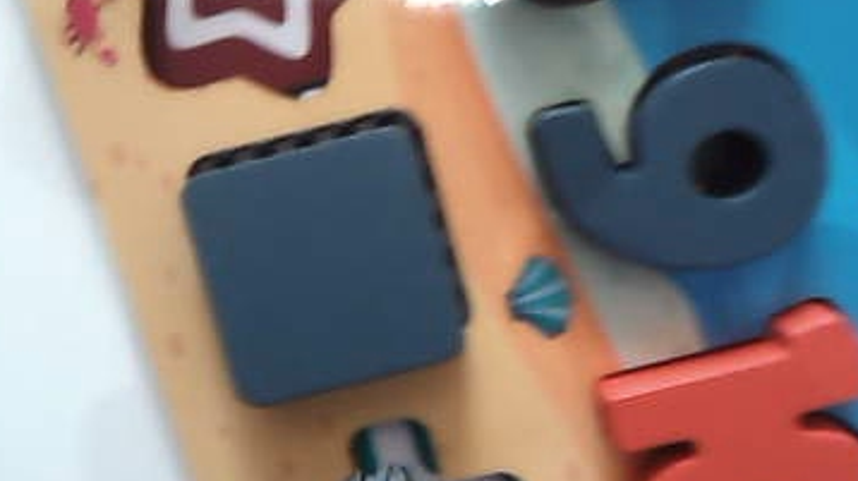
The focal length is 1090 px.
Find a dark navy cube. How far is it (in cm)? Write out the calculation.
Position in the image: (322, 242)
Opposite edges: (208, 289), (444, 227)
Span in pixels = sqrt((444 - 208)**2 + (289 - 227)**2) = 244 px
Physical span ~ 3.3 cm
Distance from the camera = focal length * physical span / span in pixels = 1090 * 3.3 / 244 = 14.7 cm
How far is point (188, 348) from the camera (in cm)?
15.6
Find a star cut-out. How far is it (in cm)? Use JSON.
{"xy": [226, 15], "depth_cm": 14.9}
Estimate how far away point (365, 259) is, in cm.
14.7
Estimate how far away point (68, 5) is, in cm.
14.6
